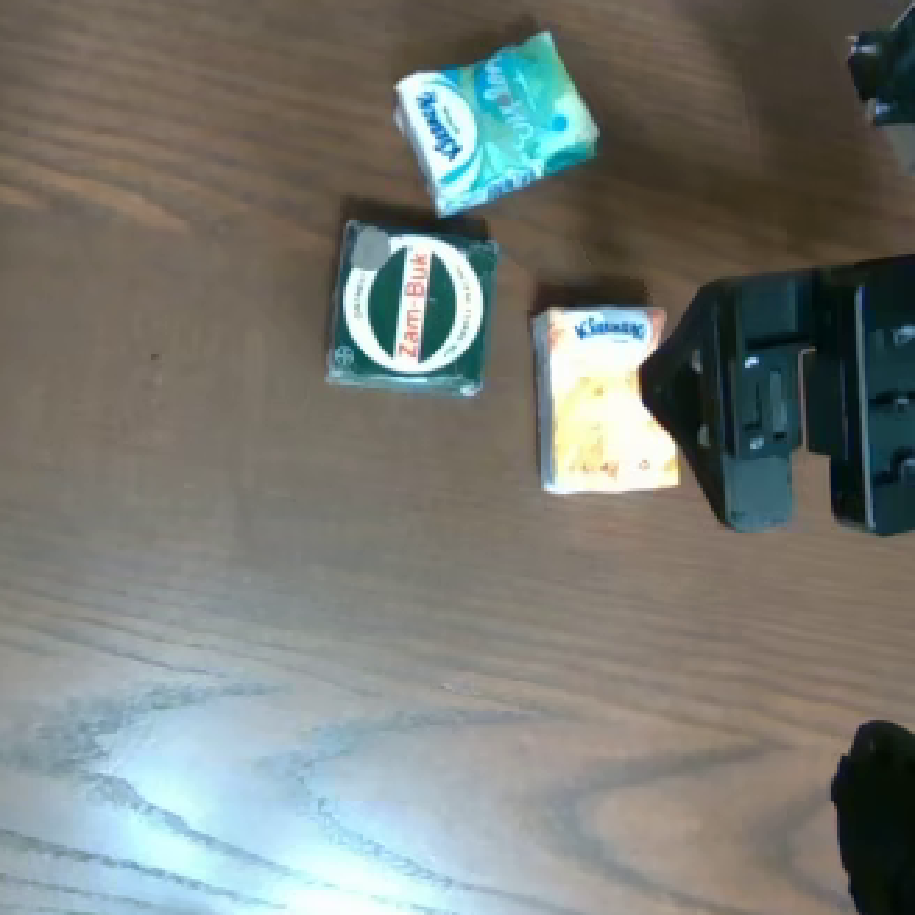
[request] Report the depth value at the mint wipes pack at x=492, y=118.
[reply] ~36 cm
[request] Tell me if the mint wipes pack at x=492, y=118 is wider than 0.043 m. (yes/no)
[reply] yes
